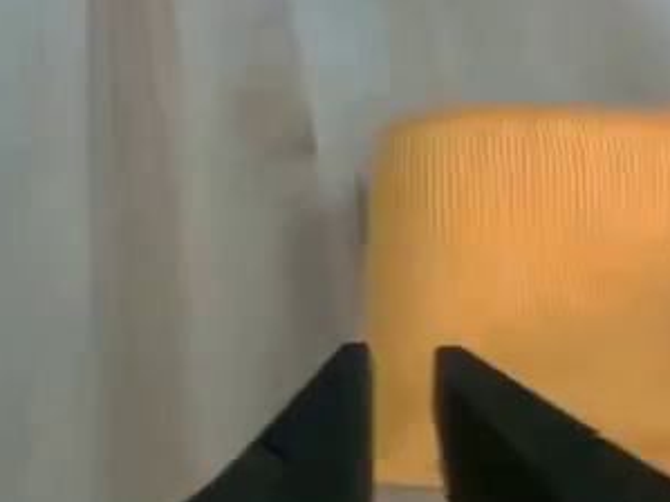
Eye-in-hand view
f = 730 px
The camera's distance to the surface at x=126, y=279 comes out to 23 cm.
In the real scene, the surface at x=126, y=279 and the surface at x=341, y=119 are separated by 9 cm, point to point.
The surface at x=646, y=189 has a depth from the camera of 20 cm.
